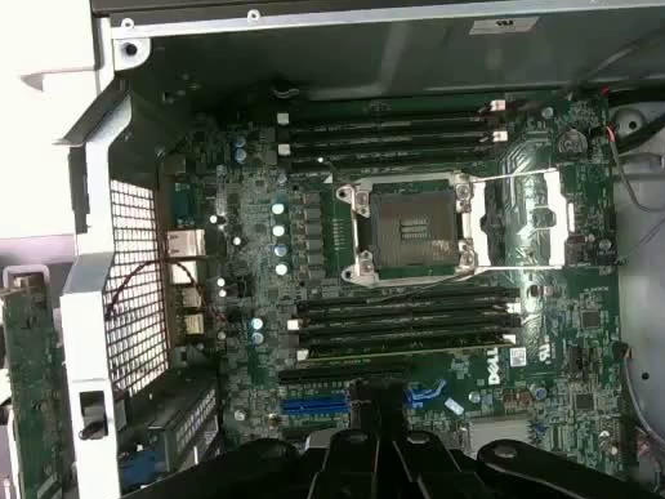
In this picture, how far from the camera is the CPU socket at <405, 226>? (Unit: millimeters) 349 mm.
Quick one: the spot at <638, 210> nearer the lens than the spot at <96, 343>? No.
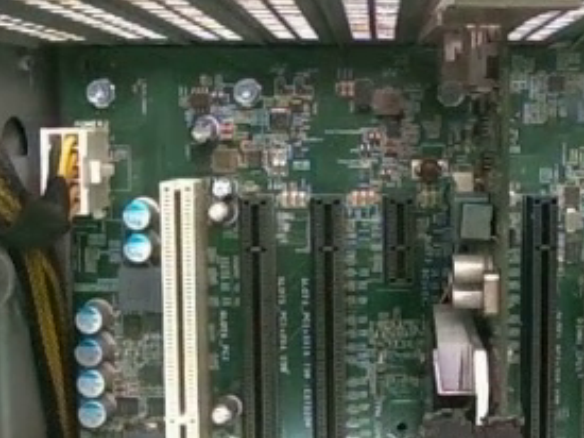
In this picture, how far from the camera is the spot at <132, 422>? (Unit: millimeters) 256 mm.
